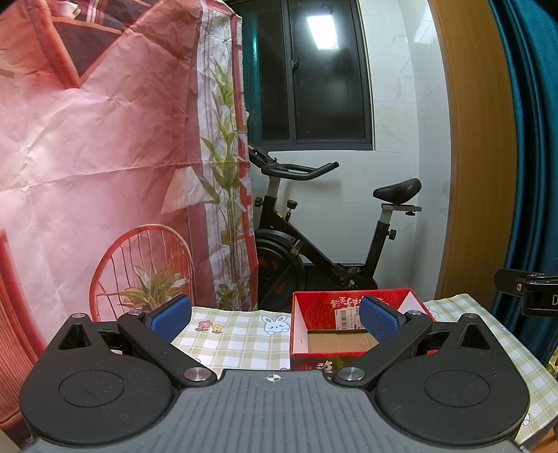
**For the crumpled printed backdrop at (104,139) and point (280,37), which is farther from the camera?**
Point (280,37)

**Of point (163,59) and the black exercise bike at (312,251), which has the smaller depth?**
Point (163,59)

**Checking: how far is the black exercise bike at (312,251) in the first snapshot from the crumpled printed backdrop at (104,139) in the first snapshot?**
Approx. 43.6 inches

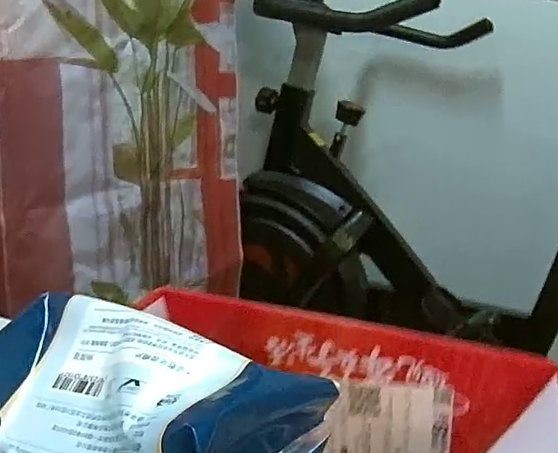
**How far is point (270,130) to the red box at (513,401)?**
Approx. 36.9 inches

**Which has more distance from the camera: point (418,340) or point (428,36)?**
Point (428,36)

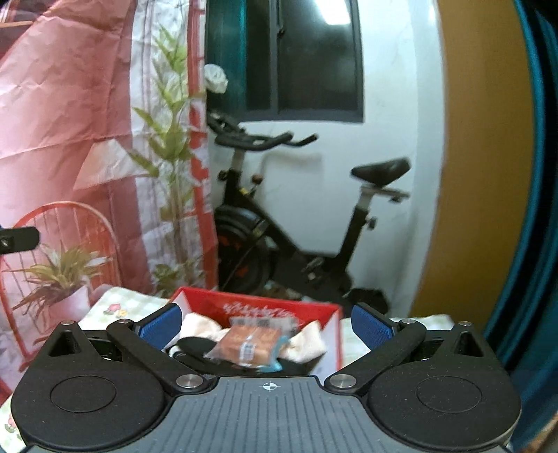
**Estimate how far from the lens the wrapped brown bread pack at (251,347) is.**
Approx. 13.9 inches

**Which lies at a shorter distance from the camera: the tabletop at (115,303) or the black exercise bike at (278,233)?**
The tabletop

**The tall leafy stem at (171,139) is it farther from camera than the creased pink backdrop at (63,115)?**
Yes

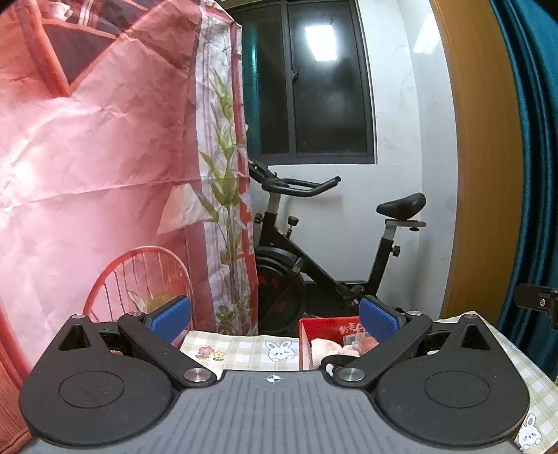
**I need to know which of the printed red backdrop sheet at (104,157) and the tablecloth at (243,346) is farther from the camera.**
The tablecloth

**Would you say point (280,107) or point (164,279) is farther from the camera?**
Point (280,107)

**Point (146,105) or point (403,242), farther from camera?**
Point (403,242)

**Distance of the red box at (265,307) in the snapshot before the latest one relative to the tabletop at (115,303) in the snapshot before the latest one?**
Approx. 17.9 inches

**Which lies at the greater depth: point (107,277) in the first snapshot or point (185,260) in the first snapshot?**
Point (185,260) in the first snapshot

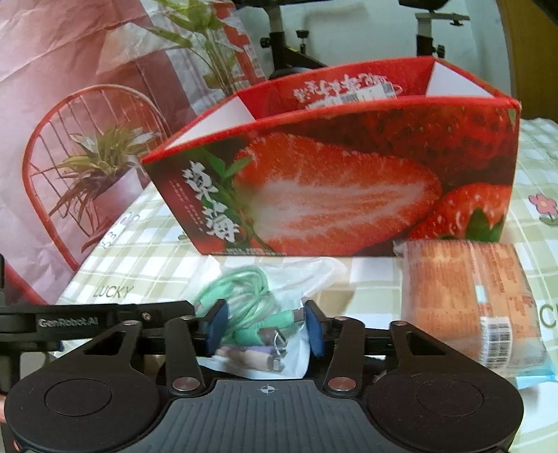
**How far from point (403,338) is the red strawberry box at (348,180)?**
Approx. 4.8 inches

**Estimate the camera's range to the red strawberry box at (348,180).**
Approx. 6.9 inches

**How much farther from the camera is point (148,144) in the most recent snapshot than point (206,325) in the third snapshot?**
6.1 inches

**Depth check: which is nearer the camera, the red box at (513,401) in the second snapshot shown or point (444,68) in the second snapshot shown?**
The red box at (513,401) in the second snapshot shown

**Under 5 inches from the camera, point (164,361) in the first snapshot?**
Yes

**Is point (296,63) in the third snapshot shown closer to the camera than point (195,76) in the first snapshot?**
No

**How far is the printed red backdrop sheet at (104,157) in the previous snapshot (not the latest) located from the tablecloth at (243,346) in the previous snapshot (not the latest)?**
Approx. 23.2 inches

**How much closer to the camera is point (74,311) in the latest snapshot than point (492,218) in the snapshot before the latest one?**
24.3 inches

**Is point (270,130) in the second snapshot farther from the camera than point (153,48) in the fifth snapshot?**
Yes

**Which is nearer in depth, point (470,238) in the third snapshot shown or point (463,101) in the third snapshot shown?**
Point (463,101) in the third snapshot shown

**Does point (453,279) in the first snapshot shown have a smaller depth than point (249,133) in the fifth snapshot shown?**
No

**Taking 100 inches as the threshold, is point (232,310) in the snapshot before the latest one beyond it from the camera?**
No

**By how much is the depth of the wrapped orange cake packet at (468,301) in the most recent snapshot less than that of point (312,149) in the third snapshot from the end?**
45.4 inches

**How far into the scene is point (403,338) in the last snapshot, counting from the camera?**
Approx. 2.9 inches

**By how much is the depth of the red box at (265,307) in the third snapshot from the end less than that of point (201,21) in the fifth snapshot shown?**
7.7 inches

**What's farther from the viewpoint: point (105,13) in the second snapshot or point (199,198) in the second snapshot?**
Point (199,198) in the second snapshot

